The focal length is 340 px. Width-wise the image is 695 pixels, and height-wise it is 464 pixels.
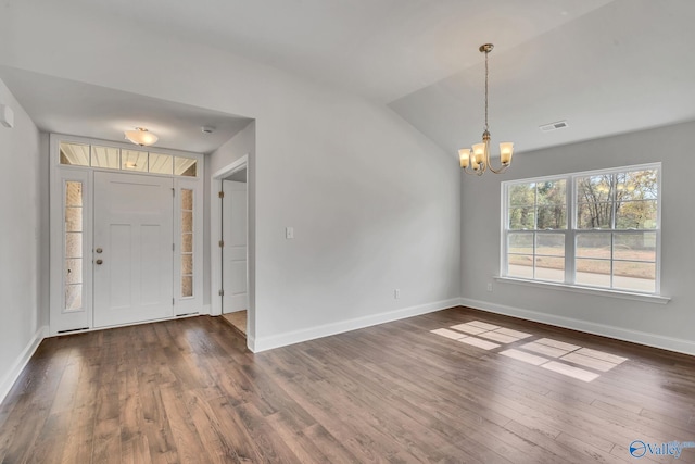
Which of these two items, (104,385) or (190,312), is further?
(190,312)

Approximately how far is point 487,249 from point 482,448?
3722mm

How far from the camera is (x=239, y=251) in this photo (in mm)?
5094

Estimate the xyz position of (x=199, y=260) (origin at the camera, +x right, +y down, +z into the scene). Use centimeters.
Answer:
(-218, 41, 495)

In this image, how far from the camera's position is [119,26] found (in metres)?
2.73

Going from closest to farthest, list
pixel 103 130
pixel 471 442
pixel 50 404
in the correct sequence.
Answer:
1. pixel 471 442
2. pixel 50 404
3. pixel 103 130

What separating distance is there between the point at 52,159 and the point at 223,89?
242 cm

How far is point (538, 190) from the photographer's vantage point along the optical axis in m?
4.78

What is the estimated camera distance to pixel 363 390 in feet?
8.91

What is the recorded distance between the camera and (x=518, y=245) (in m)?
4.99

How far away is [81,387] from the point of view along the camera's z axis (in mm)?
2748

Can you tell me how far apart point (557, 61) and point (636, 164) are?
1666 millimetres

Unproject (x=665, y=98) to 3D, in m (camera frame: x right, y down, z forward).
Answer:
(3.04, -1.28, 3.22)

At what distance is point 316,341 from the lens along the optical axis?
3.85 m

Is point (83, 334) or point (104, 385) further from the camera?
point (83, 334)

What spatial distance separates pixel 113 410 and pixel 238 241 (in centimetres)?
292

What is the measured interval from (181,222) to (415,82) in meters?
3.67

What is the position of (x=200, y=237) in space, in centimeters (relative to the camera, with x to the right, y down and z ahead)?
(-216, 8, 495)

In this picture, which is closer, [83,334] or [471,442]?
[471,442]

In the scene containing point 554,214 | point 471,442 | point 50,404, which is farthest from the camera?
point 554,214

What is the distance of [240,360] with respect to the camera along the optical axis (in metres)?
3.34

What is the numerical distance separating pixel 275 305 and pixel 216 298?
1736mm

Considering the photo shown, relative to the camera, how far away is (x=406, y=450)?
77.7 inches
